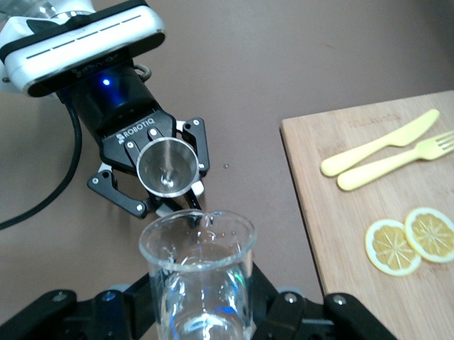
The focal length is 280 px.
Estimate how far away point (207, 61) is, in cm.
43.3
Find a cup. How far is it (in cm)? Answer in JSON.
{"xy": [197, 251], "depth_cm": 14.4}
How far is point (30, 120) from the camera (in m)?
0.41
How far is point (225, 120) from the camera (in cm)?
39.2
